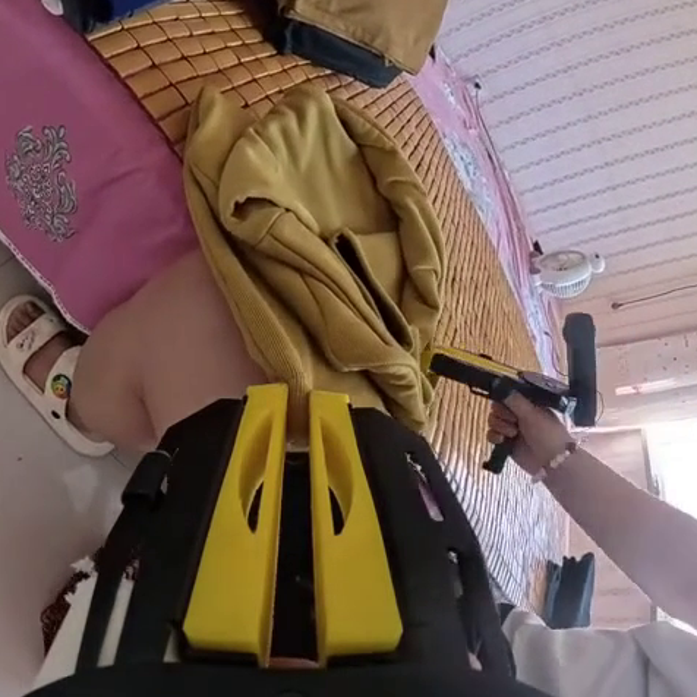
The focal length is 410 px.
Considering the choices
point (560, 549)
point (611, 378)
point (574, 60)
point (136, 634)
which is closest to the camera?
point (136, 634)

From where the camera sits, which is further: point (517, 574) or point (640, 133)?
point (640, 133)

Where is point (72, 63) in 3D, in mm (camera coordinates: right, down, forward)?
(-206, -229, 232)

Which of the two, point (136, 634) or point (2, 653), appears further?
point (2, 653)

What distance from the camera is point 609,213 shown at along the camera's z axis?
1.906 metres

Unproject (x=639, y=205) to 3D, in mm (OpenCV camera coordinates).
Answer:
(1534, -770, 1815)

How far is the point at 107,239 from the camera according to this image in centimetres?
33.7

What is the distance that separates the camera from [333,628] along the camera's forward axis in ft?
0.187

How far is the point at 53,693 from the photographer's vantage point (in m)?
0.035

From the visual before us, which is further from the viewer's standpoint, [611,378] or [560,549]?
[611,378]

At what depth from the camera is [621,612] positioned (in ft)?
4.346

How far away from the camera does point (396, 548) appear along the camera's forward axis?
7.2 centimetres

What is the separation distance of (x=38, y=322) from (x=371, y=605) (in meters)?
0.663

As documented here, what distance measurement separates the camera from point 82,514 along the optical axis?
0.537m

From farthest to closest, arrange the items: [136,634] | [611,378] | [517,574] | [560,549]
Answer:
1. [611,378]
2. [560,549]
3. [517,574]
4. [136,634]

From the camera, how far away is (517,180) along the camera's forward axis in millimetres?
1972

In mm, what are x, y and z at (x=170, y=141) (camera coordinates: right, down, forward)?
(-132, -161, 276)

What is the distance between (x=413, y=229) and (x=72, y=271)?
1.169 feet

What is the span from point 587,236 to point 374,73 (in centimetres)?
200.9

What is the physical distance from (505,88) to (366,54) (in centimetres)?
166.4

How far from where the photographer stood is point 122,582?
6.0 cm

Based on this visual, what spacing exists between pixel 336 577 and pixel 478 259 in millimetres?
927

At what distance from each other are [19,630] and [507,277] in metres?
1.365
